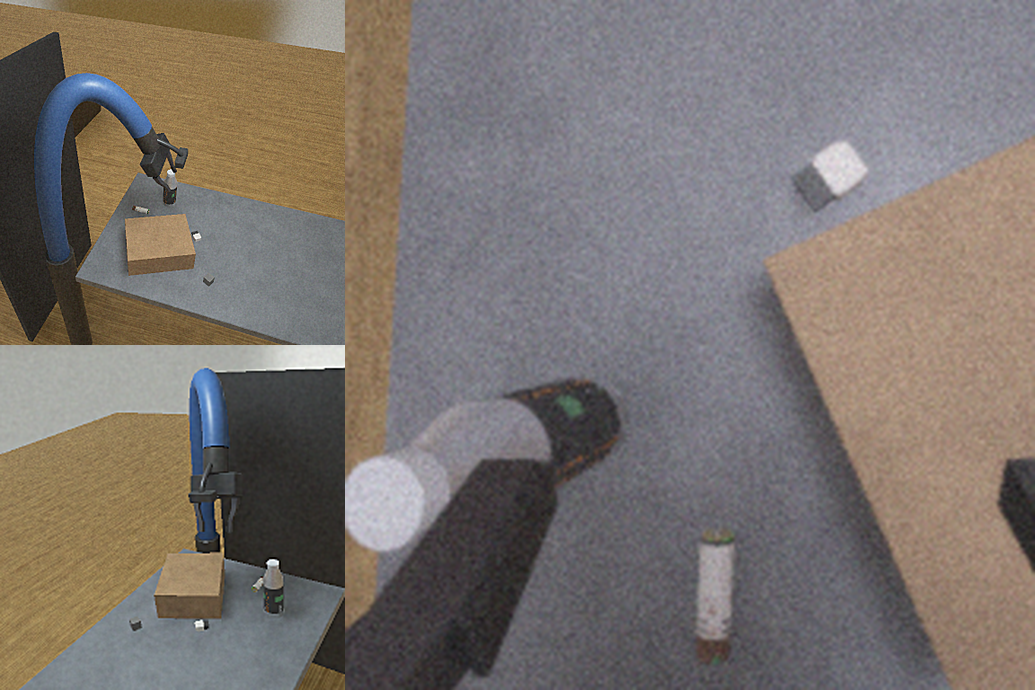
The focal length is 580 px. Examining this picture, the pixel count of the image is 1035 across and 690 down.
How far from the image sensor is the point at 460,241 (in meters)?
0.377

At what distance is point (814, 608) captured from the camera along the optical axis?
0.332 metres

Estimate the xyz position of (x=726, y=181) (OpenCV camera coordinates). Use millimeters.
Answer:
(23, -97, 331)

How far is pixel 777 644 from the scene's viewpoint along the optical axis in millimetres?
339

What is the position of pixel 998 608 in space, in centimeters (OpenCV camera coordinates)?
(12.5, 10.4, 23.3)

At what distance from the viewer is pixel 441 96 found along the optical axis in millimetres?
376

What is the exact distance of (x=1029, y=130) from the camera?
28.6 cm

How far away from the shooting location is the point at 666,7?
0.334 meters

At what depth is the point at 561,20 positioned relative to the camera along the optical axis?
13.85 inches

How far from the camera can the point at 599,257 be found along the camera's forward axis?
354 mm

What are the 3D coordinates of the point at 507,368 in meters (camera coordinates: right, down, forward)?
(-0.107, 0.011, 0.373)

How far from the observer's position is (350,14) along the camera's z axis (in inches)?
44.74
